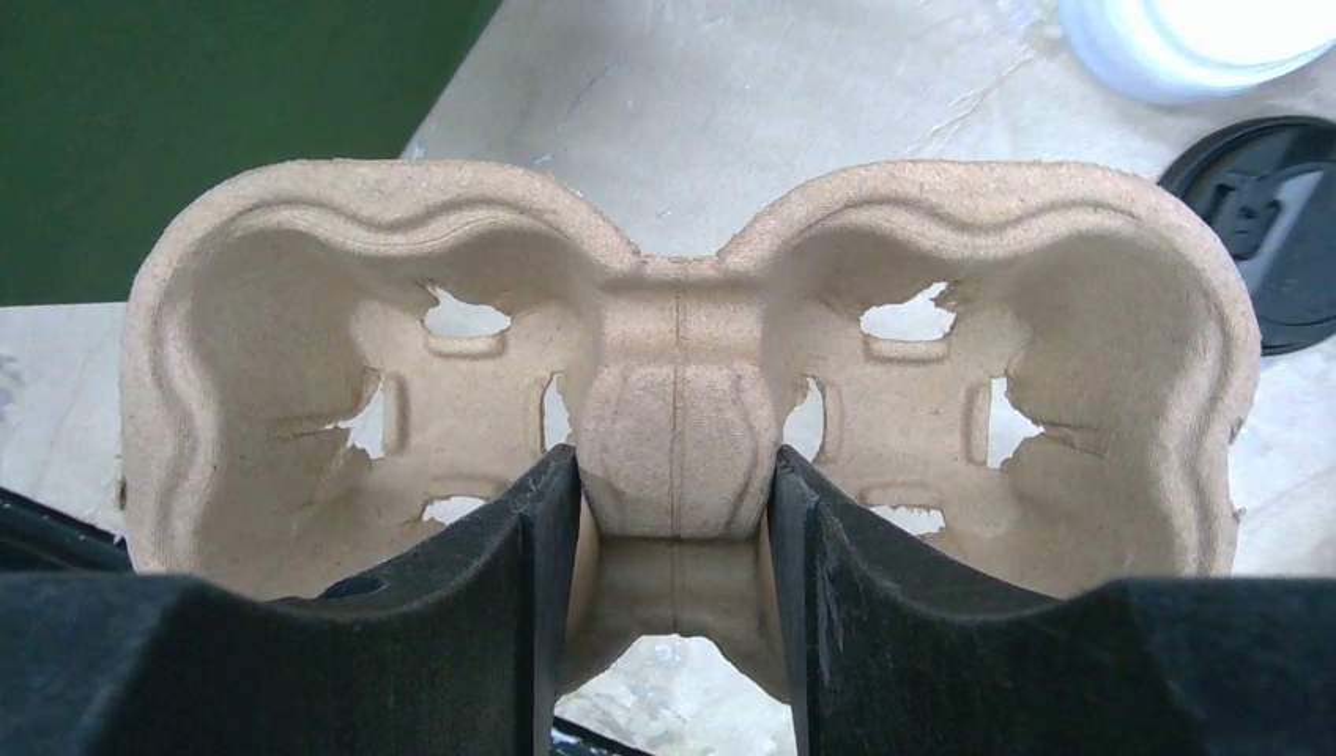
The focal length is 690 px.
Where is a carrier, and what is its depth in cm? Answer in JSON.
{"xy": [394, 315], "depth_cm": 16.1}
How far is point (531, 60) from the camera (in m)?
0.277
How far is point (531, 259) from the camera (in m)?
0.132
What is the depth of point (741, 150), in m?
0.275
